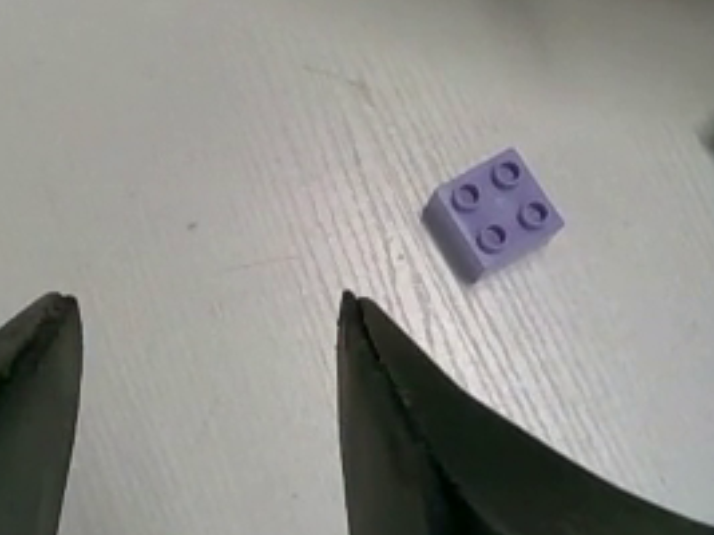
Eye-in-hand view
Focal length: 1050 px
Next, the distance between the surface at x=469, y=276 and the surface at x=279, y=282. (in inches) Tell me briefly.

Taking depth into account, the surface at x=469, y=276 and the surface at x=279, y=282 are 2.5 inches apart.

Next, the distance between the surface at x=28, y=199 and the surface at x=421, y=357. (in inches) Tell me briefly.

Taking depth into account, the surface at x=28, y=199 and the surface at x=421, y=357 are 10.5 inches apart.

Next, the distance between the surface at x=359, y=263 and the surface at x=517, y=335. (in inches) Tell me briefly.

Taking depth into account, the surface at x=359, y=263 and the surface at x=517, y=335 are 2.3 inches apart.

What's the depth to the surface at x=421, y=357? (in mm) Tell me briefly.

In this image, the depth of the surface at x=421, y=357 is roughly 120 millimeters.

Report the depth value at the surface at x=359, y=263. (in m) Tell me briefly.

The surface at x=359, y=263 sits 0.361 meters from the camera.

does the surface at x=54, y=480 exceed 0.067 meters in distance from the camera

yes

